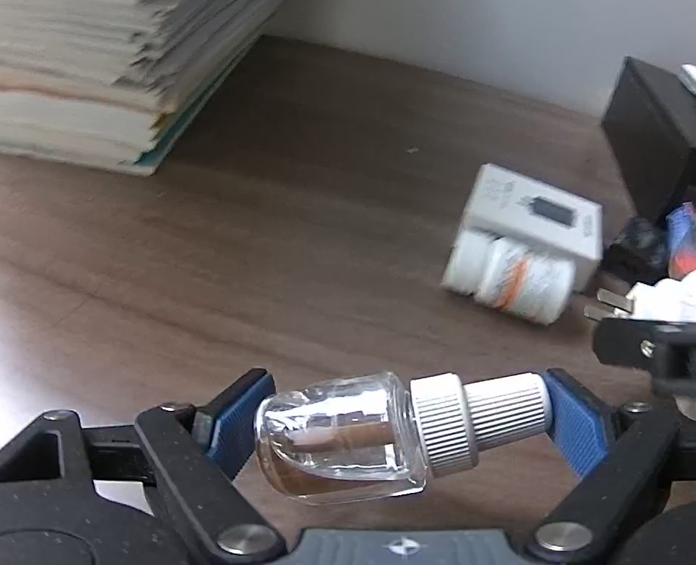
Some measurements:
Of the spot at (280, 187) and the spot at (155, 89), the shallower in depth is the spot at (155, 89).
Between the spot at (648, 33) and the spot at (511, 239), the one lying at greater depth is the spot at (648, 33).
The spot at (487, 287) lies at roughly 24.7cm from the camera.
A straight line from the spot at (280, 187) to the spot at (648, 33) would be 39.0cm long.
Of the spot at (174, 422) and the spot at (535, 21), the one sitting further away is the spot at (535, 21).
